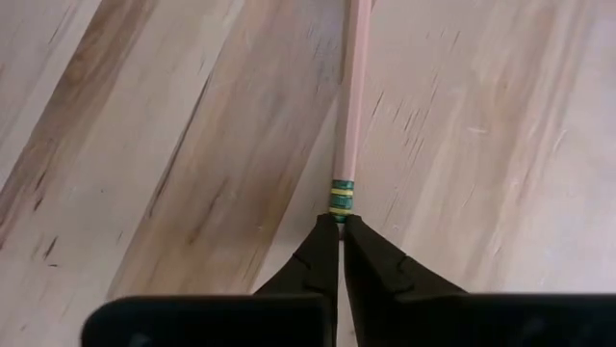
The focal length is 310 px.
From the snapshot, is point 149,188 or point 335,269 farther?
point 149,188

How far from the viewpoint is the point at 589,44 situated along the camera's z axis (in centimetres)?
11.9

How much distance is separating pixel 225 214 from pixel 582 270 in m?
0.134

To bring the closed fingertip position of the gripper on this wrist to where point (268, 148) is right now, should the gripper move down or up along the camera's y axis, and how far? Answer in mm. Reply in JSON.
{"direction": "up", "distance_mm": 27}

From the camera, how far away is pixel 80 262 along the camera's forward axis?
9.6cm

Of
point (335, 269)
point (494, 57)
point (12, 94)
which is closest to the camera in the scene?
point (335, 269)

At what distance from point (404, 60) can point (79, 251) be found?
12.4 centimetres

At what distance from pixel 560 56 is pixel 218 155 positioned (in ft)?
0.434

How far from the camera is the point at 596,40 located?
4.71 inches

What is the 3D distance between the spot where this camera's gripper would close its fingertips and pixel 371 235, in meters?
0.024

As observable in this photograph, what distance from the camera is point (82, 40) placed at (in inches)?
3.80

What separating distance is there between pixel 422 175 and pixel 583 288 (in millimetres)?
77

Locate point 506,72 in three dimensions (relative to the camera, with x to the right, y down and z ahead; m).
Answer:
(0.072, -0.038, 0.115)

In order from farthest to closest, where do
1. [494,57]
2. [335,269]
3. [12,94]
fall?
[494,57] > [12,94] > [335,269]

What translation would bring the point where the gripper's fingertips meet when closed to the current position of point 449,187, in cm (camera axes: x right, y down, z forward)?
(3.8, -1.4, 0.2)

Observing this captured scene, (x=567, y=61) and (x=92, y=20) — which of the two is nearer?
(x=92, y=20)

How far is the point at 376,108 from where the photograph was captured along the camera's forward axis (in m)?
0.108

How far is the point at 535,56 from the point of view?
116 mm

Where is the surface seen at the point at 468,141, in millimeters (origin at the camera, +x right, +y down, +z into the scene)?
(57, -12, 112)

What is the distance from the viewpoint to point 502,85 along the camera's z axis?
0.115m

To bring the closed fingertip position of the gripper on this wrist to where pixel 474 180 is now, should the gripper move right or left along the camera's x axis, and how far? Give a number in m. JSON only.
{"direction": "right", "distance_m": 0.049}

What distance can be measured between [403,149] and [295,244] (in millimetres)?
50

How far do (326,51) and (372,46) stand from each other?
16 mm

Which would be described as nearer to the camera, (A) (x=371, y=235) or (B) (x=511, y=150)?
(A) (x=371, y=235)

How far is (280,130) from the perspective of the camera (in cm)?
10.4

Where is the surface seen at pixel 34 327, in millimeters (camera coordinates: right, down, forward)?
(-84, 46, 94)

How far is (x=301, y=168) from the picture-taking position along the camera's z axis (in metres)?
0.105
